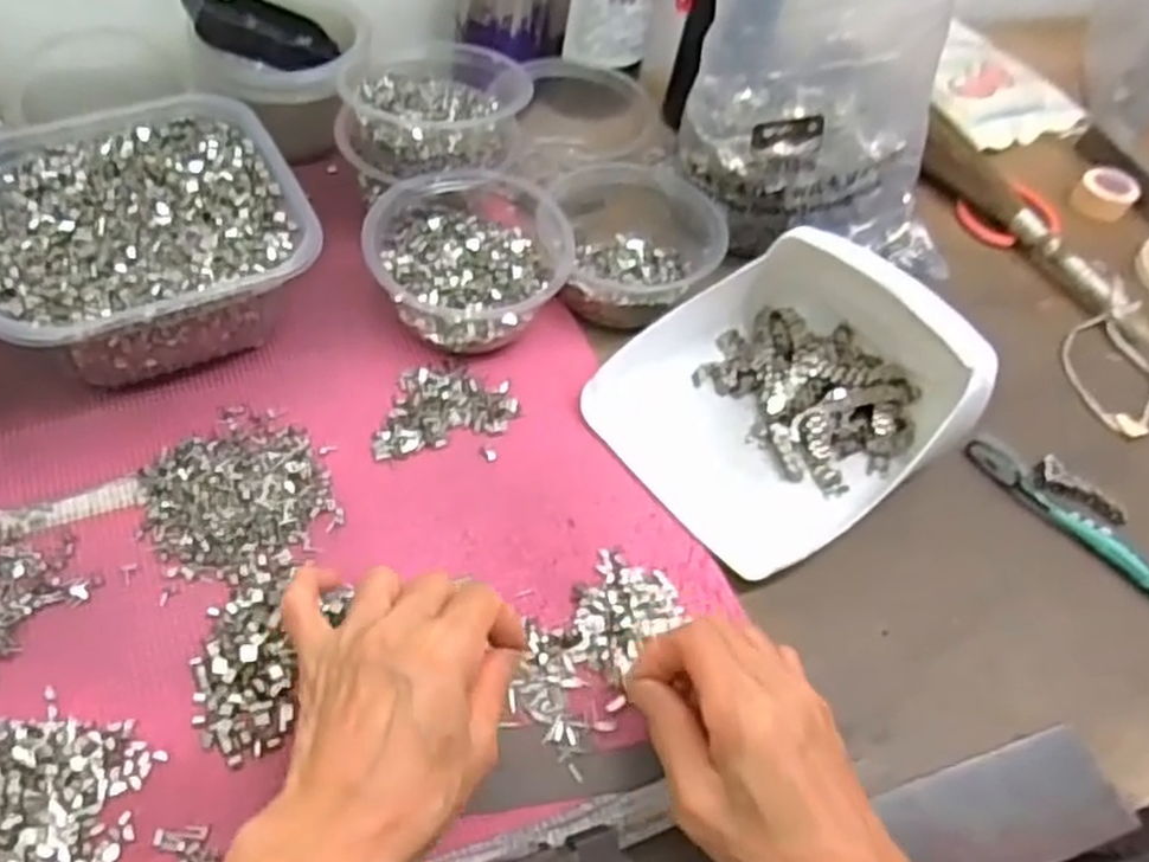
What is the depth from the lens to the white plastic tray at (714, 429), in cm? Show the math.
Edges: (655, 498), (930, 289)
Real size across the line of sight ≈ 18.9 cm
Size in pixels = √((930 - 655)² + (498 - 289)²) = 345 px
Focal length ≈ 900 px
Distance from the camera = focal length × real size / size in pixels = 900 × 18.9 / 345 = 49.3 cm
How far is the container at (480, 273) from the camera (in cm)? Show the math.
Edges: (364, 261), (574, 261)
Real size across the line of sight ≈ 12.6 cm
Size in pixels = 574 - 364 = 210 px
Distance from the camera = focal length × real size / size in pixels = 900 × 12.6 / 210 = 54.0 cm
